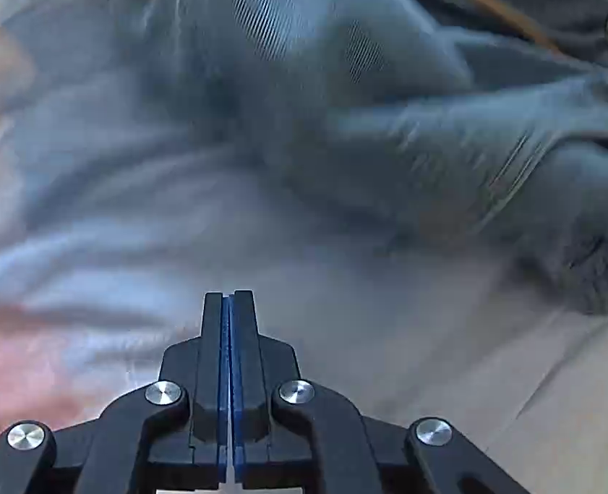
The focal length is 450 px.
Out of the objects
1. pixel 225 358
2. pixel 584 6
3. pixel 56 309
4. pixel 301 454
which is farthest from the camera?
pixel 584 6

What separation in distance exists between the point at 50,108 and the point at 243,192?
10.2 cm

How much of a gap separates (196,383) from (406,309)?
0.111 metres

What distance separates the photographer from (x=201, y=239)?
170mm

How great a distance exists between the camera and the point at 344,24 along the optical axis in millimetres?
129

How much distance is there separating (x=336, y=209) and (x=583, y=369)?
0.511ft

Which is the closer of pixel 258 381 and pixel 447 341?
pixel 258 381

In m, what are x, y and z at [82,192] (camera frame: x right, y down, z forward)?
(-0.091, -0.021, 0.167)

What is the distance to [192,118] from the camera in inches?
7.29

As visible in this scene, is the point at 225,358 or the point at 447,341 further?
the point at 447,341

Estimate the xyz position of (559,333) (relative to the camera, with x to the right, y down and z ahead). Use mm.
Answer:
(128, 46, 193)

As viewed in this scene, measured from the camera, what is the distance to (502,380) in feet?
0.597

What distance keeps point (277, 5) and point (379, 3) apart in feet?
0.112

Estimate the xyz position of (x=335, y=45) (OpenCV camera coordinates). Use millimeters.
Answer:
(12, -63, 131)

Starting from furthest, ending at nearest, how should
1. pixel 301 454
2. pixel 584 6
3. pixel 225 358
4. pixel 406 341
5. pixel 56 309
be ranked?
pixel 584 6 → pixel 406 341 → pixel 56 309 → pixel 225 358 → pixel 301 454

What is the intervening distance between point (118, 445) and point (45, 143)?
0.513 feet

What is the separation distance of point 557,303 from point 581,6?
0.178 m

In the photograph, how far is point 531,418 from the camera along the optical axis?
0.179 metres

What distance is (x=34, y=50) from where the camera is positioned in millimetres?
186

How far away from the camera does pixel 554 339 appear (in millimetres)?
192

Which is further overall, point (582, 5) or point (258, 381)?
point (582, 5)

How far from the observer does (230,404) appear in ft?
0.279

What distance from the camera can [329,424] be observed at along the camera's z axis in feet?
0.256
